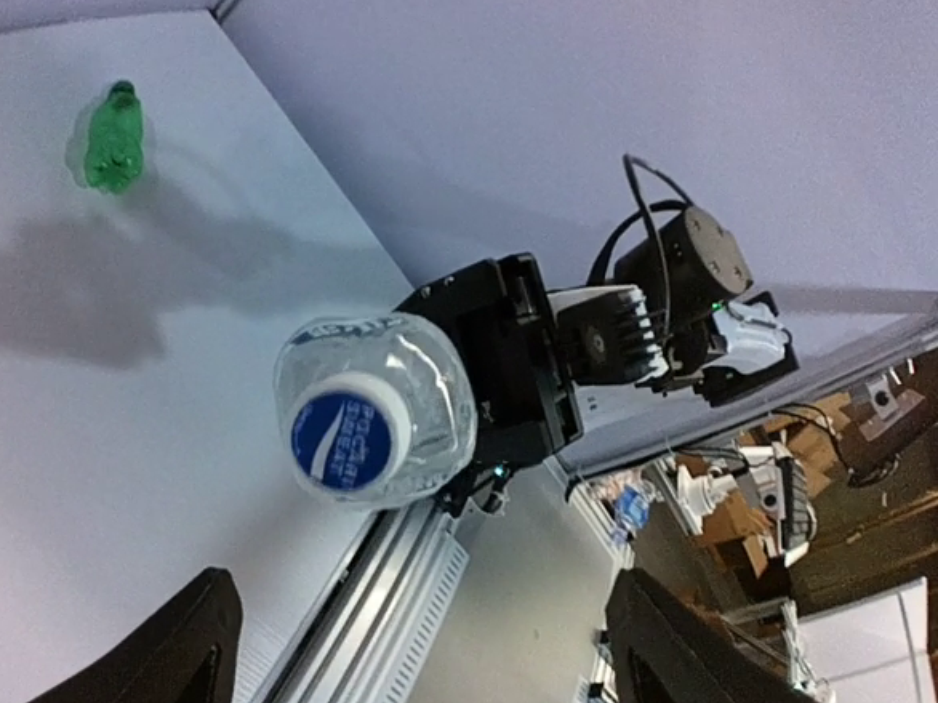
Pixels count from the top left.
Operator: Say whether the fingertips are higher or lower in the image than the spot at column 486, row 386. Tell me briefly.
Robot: In the image, the fingertips appear lower than the spot at column 486, row 386.
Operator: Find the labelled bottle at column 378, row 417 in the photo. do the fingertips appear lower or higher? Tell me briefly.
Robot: In the photo, the fingertips appear lower than the labelled bottle at column 378, row 417.
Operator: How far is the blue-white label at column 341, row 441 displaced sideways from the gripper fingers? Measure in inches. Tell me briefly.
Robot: Estimate: 0.8in to the left.
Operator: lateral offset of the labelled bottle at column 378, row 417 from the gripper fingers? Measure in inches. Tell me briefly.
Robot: 0.4in to the left, roughly.
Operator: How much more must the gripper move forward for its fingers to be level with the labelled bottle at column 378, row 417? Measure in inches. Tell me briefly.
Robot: 1.7in.
